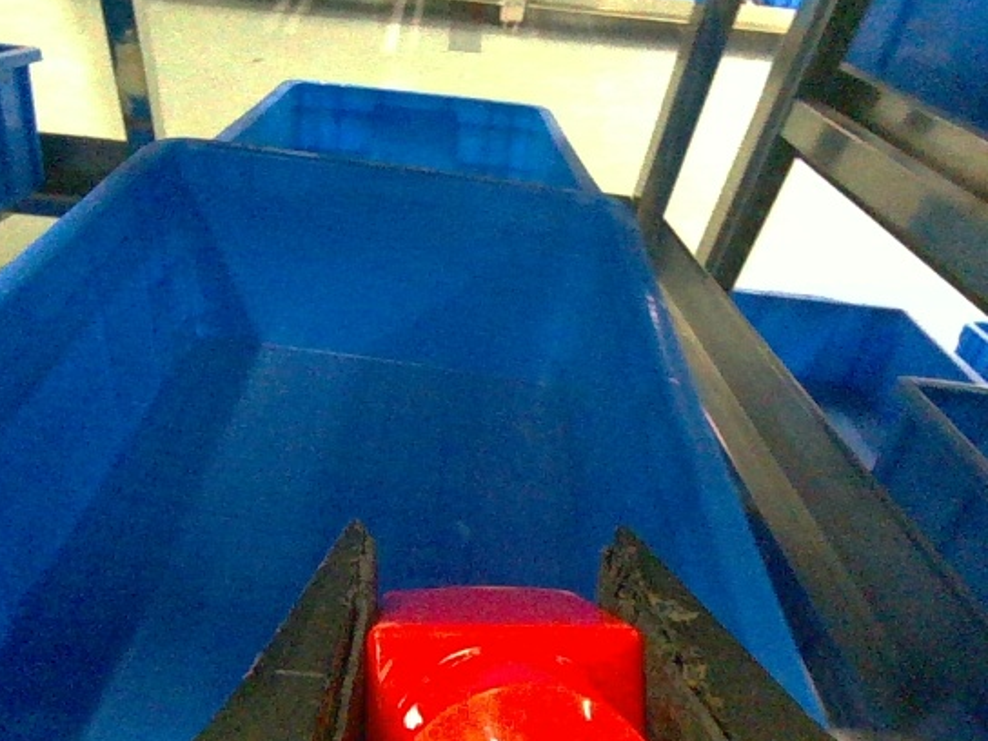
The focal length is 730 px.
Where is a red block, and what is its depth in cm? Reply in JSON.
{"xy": [507, 703], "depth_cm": 6.8}
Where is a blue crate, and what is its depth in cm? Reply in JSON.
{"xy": [282, 478], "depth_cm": 49.2}
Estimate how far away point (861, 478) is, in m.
0.50
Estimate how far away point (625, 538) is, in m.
0.09
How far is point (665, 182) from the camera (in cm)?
90.2
